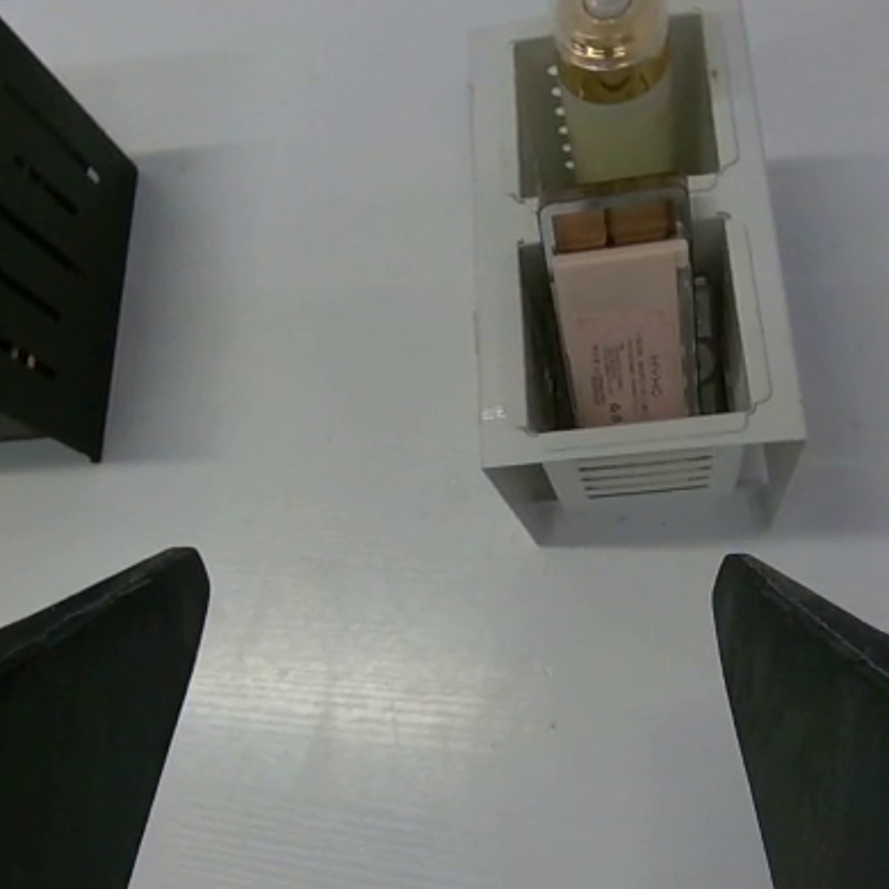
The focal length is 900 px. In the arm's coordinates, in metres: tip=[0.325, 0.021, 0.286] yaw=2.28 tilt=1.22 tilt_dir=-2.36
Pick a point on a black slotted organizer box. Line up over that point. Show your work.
Black slotted organizer box: at (10, 222)
Where the gripper would land: (600, 705)
Offset right in the image ≈ -0.261 m
Offset up in the image ≈ 0.218 m
Image right, in the arm's axes = (cos(yaw), sin(yaw)) = (cos(2.28), sin(2.28)) = (-0.651, 0.759)
Image up, in the arm's axes = (-sin(yaw), cos(yaw)) = (-0.759, -0.651)
Move = offset right × image right + offset up × image up = -0.261 × (-0.651, 0.759) + 0.218 × (-0.759, -0.651) = (0.004, -0.340) m
New position = tip + move = (0.325, 0.021) + (0.004, -0.340) = (0.329, -0.319) m
Distance to move = √(0.004² + (-0.340)²) = 0.340 m
Lined up already (within 0.02 m)? 0.340 ≥ 0.02, so no
